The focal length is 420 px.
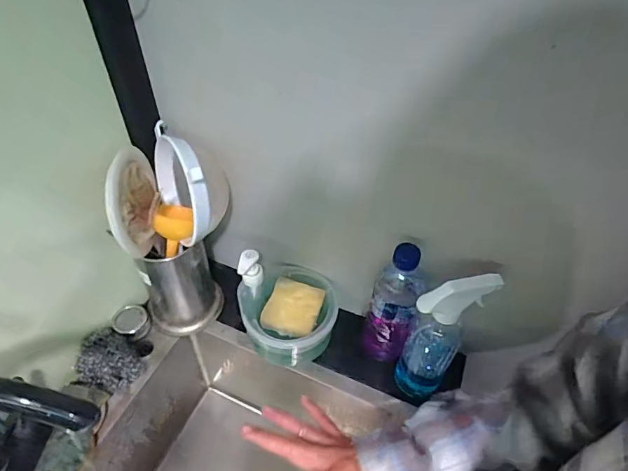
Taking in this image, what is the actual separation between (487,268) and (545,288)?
7.5 centimetres

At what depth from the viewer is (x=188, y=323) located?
2.222ft

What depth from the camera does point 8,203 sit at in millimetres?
610

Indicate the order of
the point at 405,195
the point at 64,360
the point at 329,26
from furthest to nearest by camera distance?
the point at 64,360 → the point at 405,195 → the point at 329,26

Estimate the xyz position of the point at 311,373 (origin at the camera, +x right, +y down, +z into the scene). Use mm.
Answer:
(-4, 207, 634)

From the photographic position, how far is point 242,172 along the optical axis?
57.9 centimetres

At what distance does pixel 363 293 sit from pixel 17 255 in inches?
20.89

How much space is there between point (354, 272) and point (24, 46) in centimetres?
50.3

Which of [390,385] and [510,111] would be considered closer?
[510,111]

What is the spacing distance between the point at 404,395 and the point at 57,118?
23.88 inches

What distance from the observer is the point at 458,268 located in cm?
55.2

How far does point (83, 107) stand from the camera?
1.752ft

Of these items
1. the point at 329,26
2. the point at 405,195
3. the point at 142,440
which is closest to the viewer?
the point at 329,26

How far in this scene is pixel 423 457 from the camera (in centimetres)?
42.4

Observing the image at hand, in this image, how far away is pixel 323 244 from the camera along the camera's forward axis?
630 mm

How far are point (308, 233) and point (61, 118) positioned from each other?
14.13 inches

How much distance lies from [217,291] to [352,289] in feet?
0.743

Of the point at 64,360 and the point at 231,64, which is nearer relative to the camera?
the point at 231,64

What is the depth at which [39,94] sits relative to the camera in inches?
20.69

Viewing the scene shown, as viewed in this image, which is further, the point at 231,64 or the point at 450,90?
the point at 231,64

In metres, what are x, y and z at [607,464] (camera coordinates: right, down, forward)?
(0.176, 0.137, 0.255)

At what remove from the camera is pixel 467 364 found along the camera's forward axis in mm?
671

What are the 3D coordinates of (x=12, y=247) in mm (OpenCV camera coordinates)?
(-451, 17, 636)
